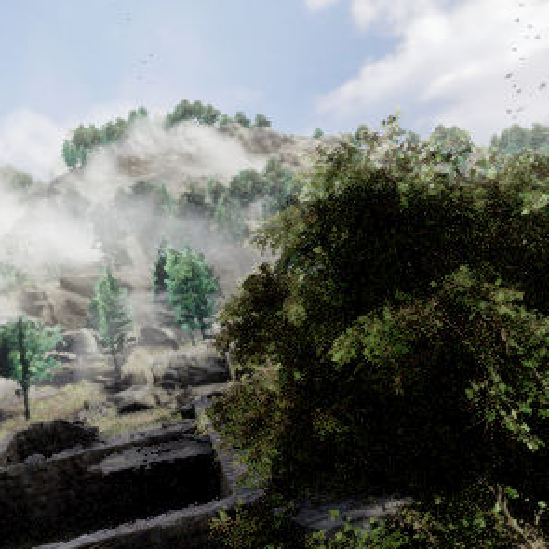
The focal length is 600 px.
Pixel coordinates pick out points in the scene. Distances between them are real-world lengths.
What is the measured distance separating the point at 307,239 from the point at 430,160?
2983mm

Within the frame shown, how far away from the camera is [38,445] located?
29.4m

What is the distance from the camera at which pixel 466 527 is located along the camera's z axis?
7973 millimetres

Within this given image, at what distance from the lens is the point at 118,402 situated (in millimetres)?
46396

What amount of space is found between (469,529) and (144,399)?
40217 mm

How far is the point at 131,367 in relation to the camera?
5374 cm

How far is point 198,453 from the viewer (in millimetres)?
19913

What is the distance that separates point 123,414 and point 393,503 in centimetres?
4129

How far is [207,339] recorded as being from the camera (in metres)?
54.6

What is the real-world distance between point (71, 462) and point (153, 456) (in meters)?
3.26

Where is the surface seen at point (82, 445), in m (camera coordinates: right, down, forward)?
(-10.19, 9.18, 29.50)

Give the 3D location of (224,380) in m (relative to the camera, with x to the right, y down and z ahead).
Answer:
(-4.61, 9.12, 48.94)

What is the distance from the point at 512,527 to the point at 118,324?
184ft

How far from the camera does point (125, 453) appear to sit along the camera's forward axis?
20.5m

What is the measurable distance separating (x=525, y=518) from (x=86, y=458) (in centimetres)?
1661

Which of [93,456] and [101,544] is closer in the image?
[101,544]

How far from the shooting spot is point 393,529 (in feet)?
23.3

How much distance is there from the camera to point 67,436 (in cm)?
2978

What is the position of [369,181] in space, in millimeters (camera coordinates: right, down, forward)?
(1098, -1127, 8041)
